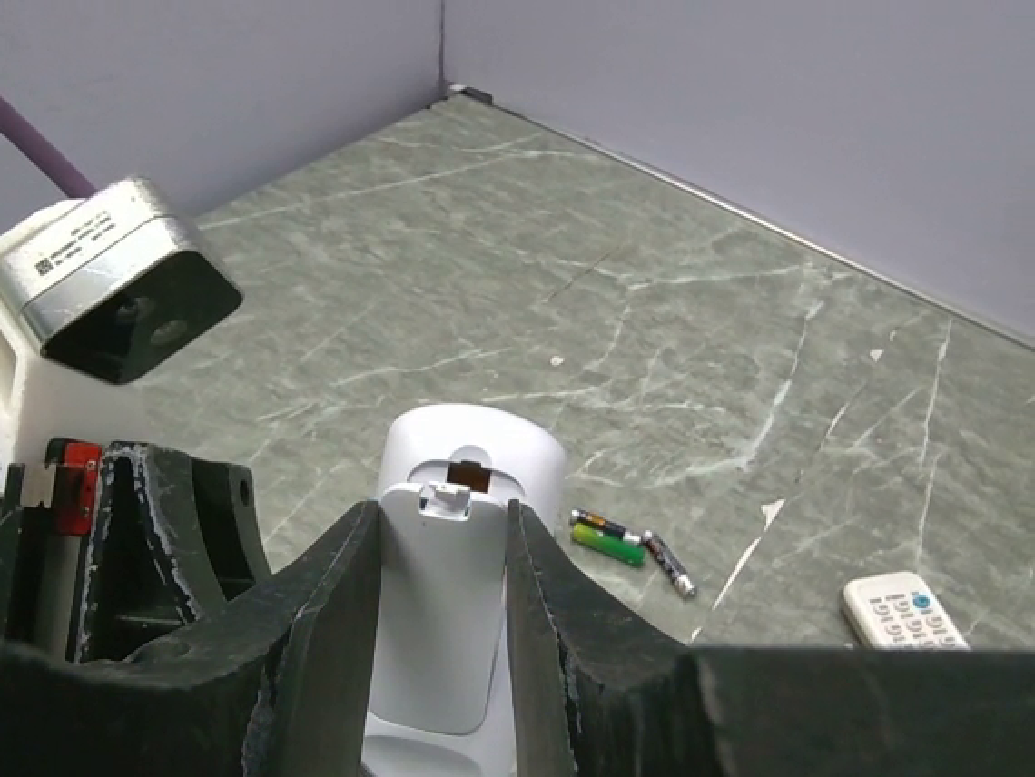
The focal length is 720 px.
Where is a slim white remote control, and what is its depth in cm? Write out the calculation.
Location: (896, 612)
Edges: (843, 610), (945, 610)
Size in pixels = 945 - 843 = 102 px
Real size ≈ 5.2 cm
Depth = focal length × real size / size in pixels = 720 × 5.2 / 102 = 36.7 cm
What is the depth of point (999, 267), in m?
0.578
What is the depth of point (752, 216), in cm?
66.4
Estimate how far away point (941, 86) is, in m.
0.535
